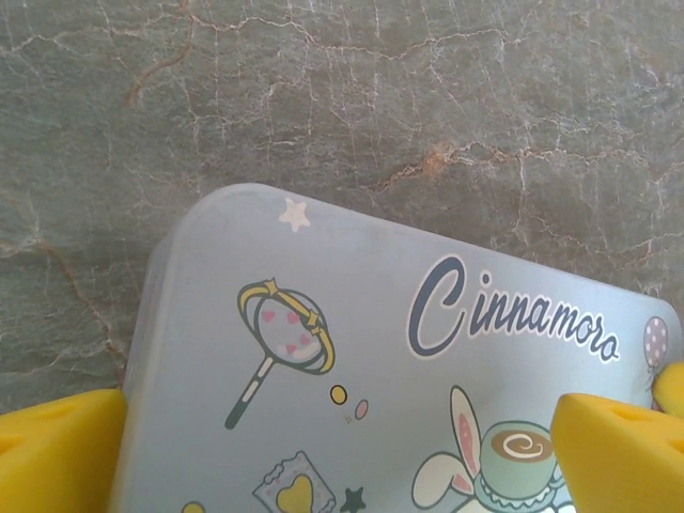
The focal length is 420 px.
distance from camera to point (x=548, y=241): 23 centimeters
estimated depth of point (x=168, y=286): 8 centimeters
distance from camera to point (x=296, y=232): 9 centimeters
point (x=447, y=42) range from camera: 20 centimeters
